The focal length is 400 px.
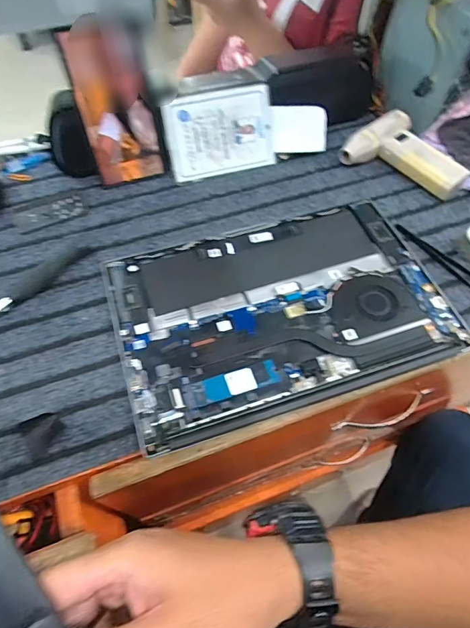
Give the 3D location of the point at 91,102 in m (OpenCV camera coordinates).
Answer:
(-0.155, -0.228, 0.438)

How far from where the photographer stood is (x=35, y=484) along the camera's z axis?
327mm

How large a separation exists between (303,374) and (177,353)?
0.384 feet

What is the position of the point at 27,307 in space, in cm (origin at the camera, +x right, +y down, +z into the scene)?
(-21.3, -0.6, 41.5)

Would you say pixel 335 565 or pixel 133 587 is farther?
pixel 335 565

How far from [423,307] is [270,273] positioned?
15.7 cm

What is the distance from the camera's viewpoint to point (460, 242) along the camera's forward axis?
0.46 metres

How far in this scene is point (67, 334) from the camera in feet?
1.30

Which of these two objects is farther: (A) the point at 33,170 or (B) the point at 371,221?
(A) the point at 33,170

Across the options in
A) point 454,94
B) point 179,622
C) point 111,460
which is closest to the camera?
point 179,622

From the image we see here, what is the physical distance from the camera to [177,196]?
50.6cm

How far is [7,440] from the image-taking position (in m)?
0.34

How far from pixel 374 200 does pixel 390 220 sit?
0.122 feet

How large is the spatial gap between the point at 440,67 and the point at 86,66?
1.331 ft

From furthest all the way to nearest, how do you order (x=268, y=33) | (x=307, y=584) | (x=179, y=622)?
1. (x=268, y=33)
2. (x=307, y=584)
3. (x=179, y=622)

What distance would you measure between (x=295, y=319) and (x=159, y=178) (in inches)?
10.38

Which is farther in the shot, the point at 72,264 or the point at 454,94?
the point at 454,94

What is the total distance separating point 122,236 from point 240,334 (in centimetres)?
19.3

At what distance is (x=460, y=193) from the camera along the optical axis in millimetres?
504

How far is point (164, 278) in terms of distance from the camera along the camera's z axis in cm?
42.5

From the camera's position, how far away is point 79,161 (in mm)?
498

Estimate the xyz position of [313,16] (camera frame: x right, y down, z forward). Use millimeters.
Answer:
(125, -473, 648)

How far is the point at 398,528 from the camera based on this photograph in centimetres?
25.6
